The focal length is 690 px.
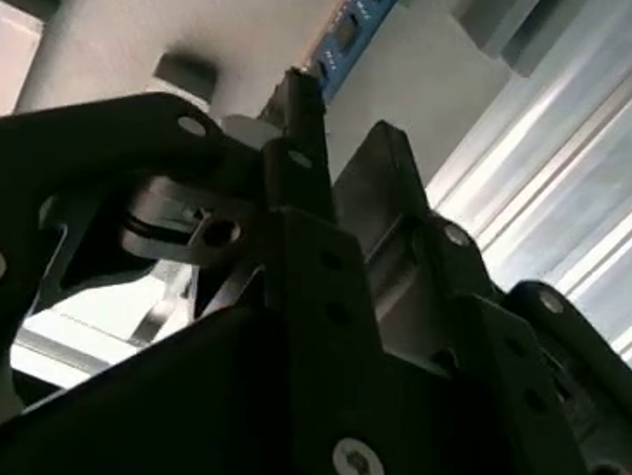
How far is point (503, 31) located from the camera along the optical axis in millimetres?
162

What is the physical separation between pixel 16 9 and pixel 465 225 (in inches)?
5.96

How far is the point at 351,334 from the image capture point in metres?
0.09

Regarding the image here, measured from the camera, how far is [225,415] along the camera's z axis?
74 millimetres

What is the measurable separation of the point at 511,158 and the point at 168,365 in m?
0.17

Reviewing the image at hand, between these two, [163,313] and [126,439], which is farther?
[163,313]

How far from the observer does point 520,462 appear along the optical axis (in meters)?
0.08

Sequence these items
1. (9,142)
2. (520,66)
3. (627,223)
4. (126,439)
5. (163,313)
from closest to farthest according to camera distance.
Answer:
1. (126,439)
2. (9,142)
3. (520,66)
4. (627,223)
5. (163,313)

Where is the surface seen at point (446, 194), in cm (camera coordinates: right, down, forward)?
(4.2, -1.4, 22.3)

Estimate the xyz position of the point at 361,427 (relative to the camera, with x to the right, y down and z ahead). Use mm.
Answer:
(5, 20, 73)

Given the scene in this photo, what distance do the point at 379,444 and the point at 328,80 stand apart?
4.55 inches

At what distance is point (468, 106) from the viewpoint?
0.20m

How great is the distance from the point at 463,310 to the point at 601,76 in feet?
0.43

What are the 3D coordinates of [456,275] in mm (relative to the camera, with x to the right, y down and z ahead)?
(24, 6, 118)

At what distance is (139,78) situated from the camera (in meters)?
0.19

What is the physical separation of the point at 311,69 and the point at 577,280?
0.13 m

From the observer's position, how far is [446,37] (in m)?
0.19

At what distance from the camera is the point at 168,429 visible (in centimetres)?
7.0

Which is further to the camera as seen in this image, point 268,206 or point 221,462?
point 268,206

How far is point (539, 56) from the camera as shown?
0.543 feet

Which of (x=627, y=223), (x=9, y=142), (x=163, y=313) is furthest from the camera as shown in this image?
(x=163, y=313)

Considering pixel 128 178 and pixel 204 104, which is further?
pixel 204 104
